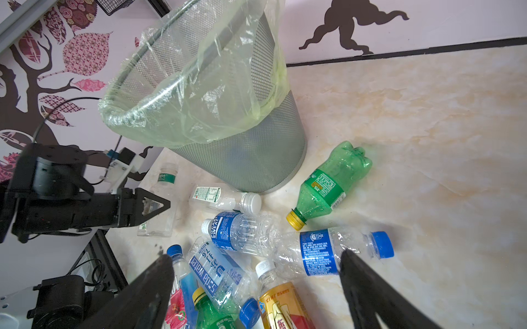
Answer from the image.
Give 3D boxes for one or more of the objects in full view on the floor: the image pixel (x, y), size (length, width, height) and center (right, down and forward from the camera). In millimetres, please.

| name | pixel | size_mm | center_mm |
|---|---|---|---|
| green plastic bottle | [329, 184] | [155, 50, 60] | [108, 41, 312] |

